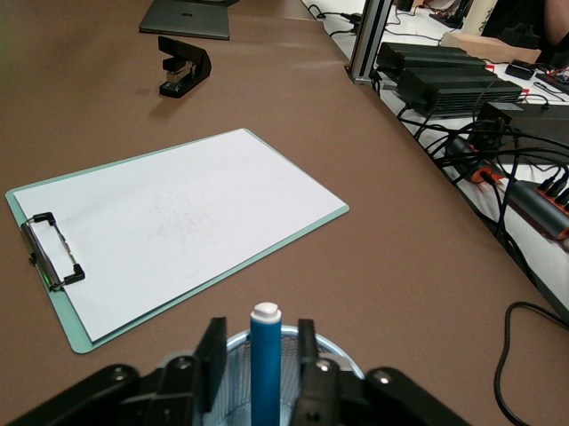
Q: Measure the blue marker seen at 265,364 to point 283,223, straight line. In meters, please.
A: 0.228
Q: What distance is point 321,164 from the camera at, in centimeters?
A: 48.6
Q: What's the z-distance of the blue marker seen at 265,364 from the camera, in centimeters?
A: 16.2
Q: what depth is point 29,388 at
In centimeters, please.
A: 22.8
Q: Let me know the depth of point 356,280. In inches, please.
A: 13.3
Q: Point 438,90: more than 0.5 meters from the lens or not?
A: Yes.
